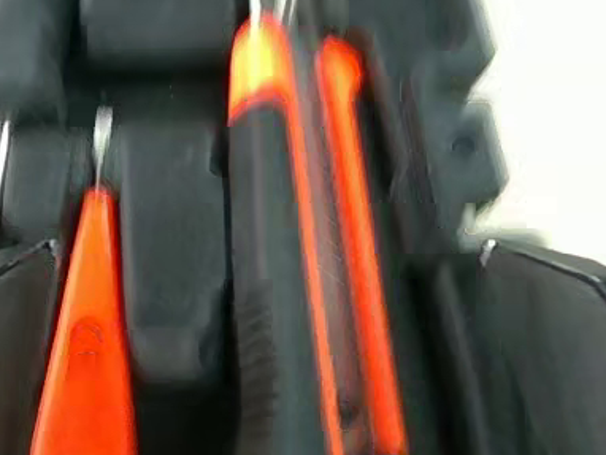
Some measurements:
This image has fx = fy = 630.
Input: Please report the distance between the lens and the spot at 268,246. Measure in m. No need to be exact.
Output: ~0.11 meters
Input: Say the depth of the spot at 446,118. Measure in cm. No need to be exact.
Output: ~13 centimeters
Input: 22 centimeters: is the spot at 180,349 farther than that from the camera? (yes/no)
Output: No
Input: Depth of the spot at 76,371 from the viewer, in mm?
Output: ~102 millimeters
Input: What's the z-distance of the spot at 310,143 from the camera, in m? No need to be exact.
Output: ~0.12 meters
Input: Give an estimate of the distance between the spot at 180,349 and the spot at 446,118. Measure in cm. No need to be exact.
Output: ~7 centimeters
